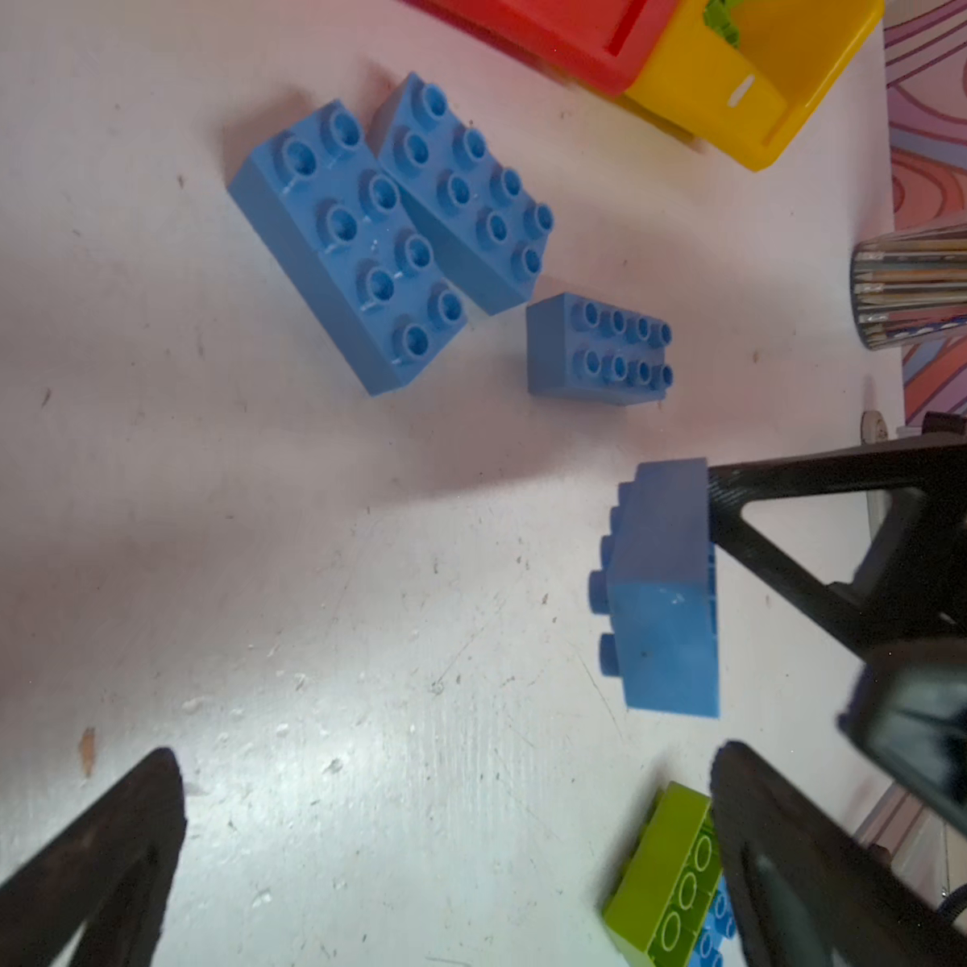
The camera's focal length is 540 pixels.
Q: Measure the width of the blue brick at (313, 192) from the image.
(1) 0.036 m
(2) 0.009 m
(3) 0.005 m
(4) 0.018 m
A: 1
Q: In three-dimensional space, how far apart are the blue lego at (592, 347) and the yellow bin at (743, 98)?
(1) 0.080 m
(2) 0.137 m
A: 2
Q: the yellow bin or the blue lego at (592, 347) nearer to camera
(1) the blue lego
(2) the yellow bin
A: 1
